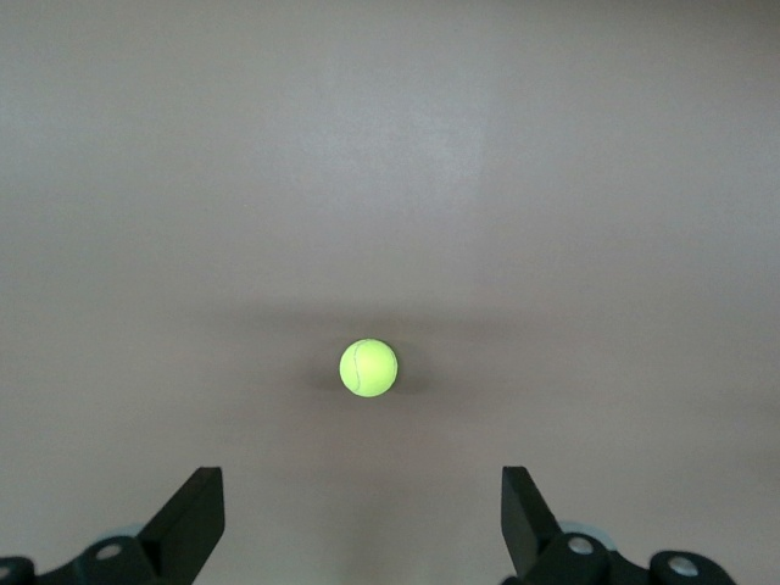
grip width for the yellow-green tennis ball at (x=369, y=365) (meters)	0.060
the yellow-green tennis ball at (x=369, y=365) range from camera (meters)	0.499
